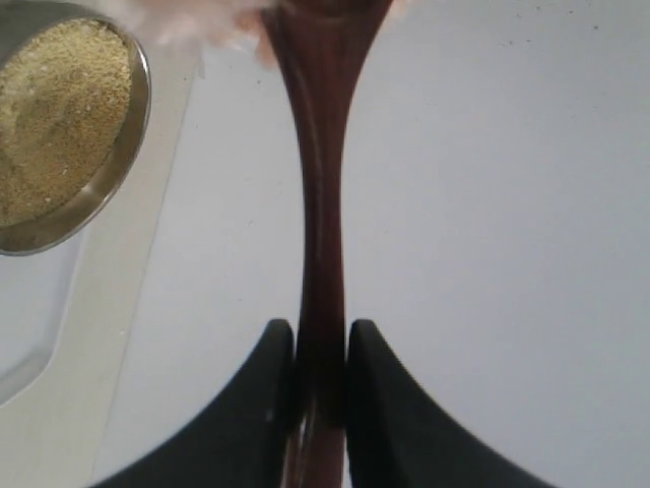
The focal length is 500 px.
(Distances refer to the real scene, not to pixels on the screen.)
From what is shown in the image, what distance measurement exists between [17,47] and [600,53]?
0.393 meters

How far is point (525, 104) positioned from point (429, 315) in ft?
0.726

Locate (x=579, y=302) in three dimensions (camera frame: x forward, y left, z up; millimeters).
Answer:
(456, -232, -72)

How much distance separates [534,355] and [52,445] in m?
0.547

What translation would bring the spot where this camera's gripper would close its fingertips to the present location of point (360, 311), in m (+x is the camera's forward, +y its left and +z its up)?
(0.415, -0.041, -0.063)

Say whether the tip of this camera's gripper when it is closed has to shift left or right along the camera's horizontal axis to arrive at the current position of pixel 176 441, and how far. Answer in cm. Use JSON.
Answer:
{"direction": "left", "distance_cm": 2.0}

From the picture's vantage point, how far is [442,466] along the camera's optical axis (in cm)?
6.4

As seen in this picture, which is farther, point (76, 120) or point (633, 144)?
point (633, 144)

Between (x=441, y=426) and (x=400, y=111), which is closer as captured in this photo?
(x=441, y=426)

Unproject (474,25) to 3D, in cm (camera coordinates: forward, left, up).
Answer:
(41.5, -12.5, 16.2)

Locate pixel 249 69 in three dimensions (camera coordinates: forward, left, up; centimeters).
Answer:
(48.8, 7.1, 14.9)

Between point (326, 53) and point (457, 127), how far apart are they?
0.363m

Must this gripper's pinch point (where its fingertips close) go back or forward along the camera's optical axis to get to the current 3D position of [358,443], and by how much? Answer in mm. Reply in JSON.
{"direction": "back", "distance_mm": 26}

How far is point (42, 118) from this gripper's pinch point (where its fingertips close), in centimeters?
24.9

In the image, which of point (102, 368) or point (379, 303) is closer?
point (379, 303)

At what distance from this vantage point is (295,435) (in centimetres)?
10.1

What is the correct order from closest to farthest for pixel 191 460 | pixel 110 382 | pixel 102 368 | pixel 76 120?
pixel 191 460, pixel 76 120, pixel 102 368, pixel 110 382

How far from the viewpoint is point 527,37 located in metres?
0.406

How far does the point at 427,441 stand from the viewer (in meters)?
0.071

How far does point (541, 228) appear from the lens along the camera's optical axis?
447 millimetres

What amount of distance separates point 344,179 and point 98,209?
238mm

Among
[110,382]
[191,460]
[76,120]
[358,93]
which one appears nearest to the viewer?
[191,460]

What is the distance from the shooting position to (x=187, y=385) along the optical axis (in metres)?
0.653

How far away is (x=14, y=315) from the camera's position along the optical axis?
0.408 m

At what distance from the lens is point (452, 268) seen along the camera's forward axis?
1.595 feet

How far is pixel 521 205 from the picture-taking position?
0.448 m

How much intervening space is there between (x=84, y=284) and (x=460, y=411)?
15.93 inches
